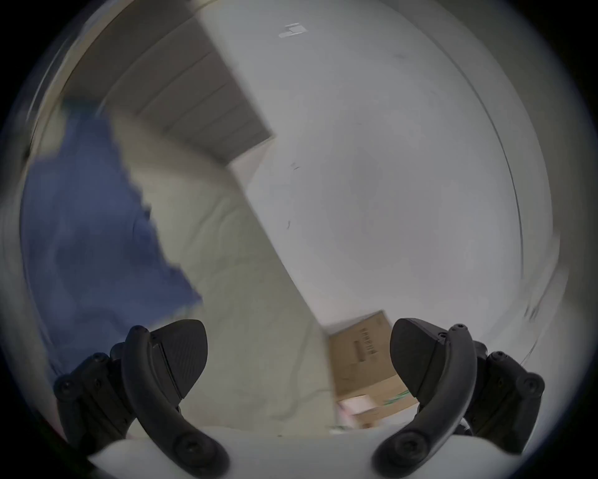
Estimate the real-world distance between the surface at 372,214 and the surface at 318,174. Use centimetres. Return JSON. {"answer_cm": 45}
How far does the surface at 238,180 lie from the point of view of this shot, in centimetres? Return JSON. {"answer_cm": 115}
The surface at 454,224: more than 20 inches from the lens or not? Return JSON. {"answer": true}
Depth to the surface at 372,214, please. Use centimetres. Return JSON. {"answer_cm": 113}
